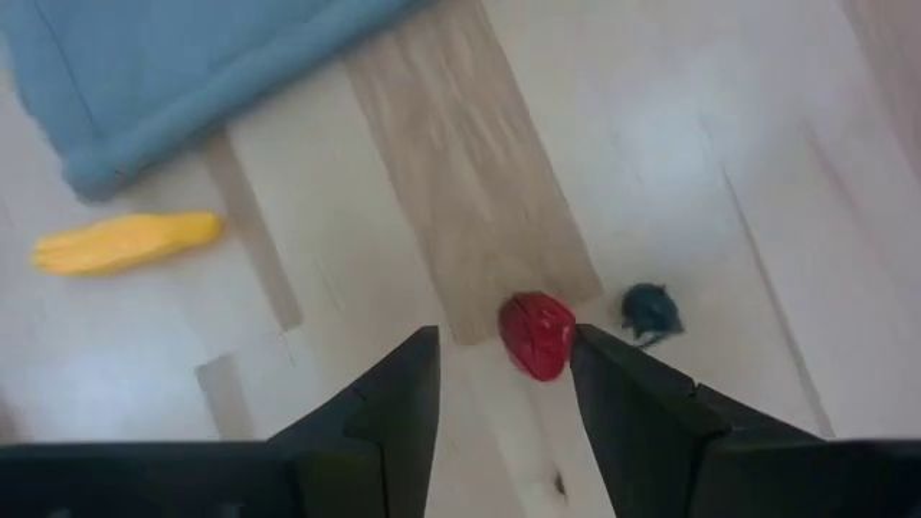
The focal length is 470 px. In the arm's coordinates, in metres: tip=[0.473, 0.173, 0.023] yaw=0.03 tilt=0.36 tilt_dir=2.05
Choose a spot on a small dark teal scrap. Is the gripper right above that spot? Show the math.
Small dark teal scrap: at (651, 308)
Going straight down, the gripper lands at: (510, 326)
Offset right in the image ~ 0.039 m
Offset up in the image ~ 0.004 m
Image right, in the arm's axes = (cos(yaw), sin(yaw)) = (cos(0.03), sin(0.03)) = (1.000, 0.030)
Image up, in the arm's axes = (-sin(yaw), cos(yaw)) = (-0.030, 1.000)
Move = offset right * image right + offset up * image up = 0.039 * (1.000, 0.030) + 0.004 * (-0.030, 1.000) = (0.039, 0.005) m
Target = tip + move = (0.473, 0.173) + (0.039, 0.005) = (0.512, 0.178) m
Distance to move = sqrt(0.039**2 + 0.005**2) = 0.039 m
Lined up (within 0.02 m)? 0.039 >= 0.02, so no
